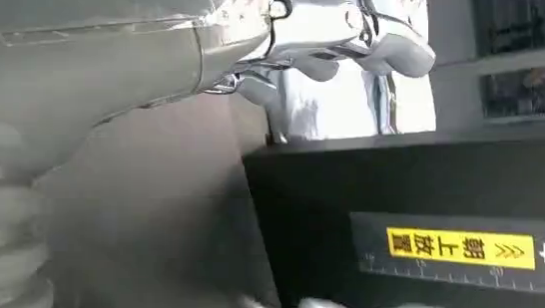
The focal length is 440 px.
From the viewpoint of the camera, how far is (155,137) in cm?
28.4

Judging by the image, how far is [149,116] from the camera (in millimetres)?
282

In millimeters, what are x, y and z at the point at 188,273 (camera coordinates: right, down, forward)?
(-56, 81, 294)

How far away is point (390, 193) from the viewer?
0.265m

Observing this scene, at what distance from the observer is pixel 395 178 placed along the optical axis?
26.1cm

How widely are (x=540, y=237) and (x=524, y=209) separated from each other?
0.017 metres

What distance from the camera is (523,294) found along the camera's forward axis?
0.230 meters

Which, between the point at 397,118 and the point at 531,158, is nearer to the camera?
the point at 531,158

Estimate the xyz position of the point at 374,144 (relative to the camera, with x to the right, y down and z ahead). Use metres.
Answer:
(0.066, -0.006, 0.273)

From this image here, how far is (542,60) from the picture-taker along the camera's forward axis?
6.897 ft

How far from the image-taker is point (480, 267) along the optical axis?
0.793 feet

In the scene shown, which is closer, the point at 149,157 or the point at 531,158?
the point at 531,158

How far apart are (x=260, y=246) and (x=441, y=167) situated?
0.543ft

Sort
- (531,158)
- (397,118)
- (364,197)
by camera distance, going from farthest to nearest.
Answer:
(397,118)
(364,197)
(531,158)

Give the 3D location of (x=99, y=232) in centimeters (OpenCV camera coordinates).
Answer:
(-9.6, 4.5, 25.1)

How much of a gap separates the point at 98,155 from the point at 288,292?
0.604 ft

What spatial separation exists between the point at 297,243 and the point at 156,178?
11.5 centimetres

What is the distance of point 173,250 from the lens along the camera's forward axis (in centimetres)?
28.6

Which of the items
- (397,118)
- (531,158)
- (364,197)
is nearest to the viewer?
(531,158)

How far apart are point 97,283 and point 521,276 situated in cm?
23.9

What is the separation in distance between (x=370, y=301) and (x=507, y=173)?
0.449 feet

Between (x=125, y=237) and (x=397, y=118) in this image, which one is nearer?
(x=125, y=237)

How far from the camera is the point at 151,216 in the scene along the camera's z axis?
0.277 meters
